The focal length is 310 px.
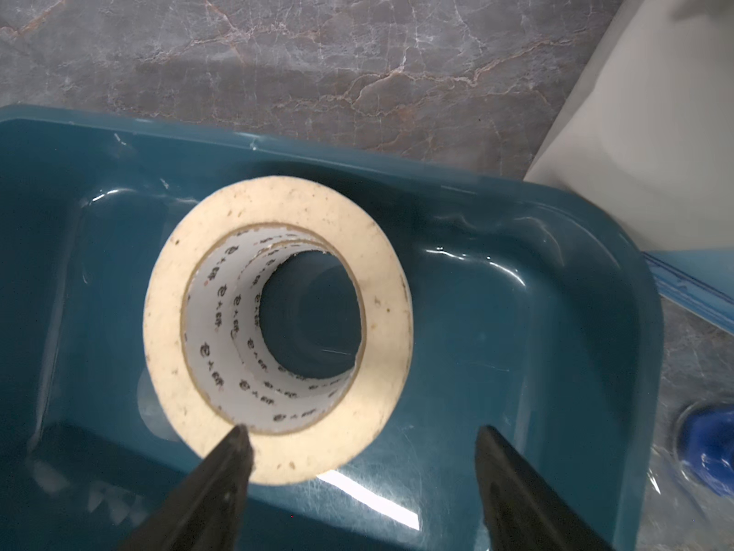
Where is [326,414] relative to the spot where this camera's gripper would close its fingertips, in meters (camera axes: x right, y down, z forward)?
(-0.014, 0.003, 0.029)

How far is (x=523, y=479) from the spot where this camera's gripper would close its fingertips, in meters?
0.044

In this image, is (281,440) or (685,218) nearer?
(685,218)

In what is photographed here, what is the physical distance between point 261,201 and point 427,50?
16.2 centimetres

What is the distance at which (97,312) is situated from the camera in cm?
22.6

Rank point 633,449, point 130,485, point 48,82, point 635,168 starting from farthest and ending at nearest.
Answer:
1. point 48,82
2. point 130,485
3. point 633,449
4. point 635,168

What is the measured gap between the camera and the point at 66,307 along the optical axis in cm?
22.4

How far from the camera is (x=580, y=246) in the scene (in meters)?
0.129

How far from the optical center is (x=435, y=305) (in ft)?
0.633

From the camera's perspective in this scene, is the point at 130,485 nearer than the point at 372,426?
No

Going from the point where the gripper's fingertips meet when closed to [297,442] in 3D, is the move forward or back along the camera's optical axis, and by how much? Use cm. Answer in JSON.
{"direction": "forward", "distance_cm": 2.9}

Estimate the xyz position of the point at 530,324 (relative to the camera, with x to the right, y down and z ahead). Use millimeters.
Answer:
(95, 26, 185)

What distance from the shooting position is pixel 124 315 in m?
0.223

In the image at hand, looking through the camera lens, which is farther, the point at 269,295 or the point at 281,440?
the point at 269,295

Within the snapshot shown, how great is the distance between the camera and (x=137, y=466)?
0.721 ft

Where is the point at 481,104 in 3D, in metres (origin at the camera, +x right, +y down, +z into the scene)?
(0.074, -0.104, 0.201)

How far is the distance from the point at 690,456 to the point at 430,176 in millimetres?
199

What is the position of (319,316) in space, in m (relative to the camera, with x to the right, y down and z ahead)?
(-0.031, 0.024, 0.203)

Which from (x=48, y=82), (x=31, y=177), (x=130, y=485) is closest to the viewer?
(x=31, y=177)

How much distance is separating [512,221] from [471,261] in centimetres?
5.0

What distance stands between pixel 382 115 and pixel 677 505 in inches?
10.66

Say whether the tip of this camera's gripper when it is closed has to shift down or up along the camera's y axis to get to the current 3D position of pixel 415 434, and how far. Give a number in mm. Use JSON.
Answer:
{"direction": "down", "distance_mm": 42}

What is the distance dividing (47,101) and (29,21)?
0.243ft

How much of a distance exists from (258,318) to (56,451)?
0.187 m

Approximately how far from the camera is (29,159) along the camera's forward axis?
0.576 ft

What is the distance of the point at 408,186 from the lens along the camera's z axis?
0.135 m

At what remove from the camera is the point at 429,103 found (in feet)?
0.676
